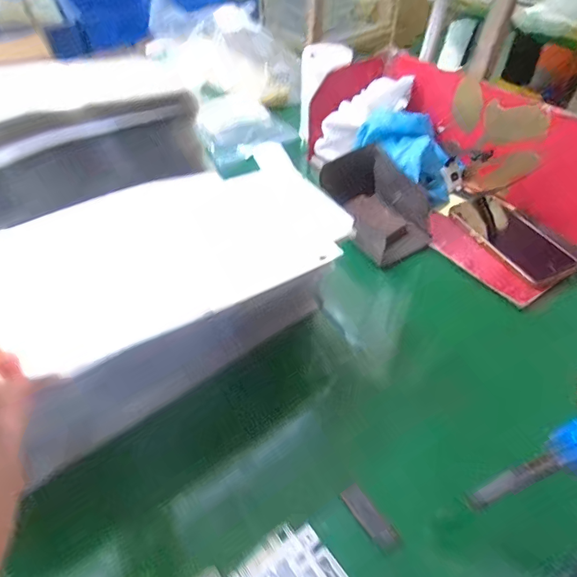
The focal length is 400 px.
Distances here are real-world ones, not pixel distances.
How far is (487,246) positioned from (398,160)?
0.577 ft

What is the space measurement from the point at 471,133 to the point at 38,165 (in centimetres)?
59.3

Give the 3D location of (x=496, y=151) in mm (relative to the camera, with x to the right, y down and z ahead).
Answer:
(305, -201, 580)

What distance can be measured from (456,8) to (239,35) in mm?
485

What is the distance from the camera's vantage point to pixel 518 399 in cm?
46.9

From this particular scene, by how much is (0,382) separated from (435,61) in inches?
27.19

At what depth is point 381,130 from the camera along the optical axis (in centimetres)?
60.8

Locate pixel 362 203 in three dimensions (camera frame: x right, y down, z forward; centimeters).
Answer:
(11.1, -12.7, 59.4)

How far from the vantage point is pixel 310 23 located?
789 millimetres

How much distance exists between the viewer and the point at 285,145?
2.466ft

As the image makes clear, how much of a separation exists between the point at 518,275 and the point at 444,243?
0.101 m

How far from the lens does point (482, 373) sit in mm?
492

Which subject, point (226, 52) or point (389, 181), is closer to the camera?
point (389, 181)

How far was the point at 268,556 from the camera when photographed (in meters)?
0.310

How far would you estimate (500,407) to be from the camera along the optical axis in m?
0.481

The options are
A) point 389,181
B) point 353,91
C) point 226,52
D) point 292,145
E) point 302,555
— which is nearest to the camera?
point 302,555

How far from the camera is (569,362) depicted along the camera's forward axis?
1.523ft

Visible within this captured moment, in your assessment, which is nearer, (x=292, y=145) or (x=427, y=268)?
(x=427, y=268)

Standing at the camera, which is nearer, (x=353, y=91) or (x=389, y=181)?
(x=389, y=181)

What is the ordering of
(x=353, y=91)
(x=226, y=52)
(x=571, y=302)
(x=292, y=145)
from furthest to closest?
(x=226, y=52) > (x=292, y=145) > (x=353, y=91) > (x=571, y=302)

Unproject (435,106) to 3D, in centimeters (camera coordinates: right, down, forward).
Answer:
(23.8, -29.5, 64.2)

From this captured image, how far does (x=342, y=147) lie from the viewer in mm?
671

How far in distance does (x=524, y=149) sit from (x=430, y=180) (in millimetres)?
127
